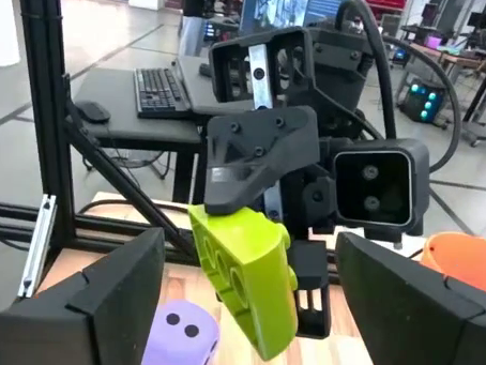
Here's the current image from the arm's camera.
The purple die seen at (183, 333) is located 342 millimeters from the end effector's fingertips.
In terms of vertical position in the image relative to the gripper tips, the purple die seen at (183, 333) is further down.
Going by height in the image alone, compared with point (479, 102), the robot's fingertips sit lower.
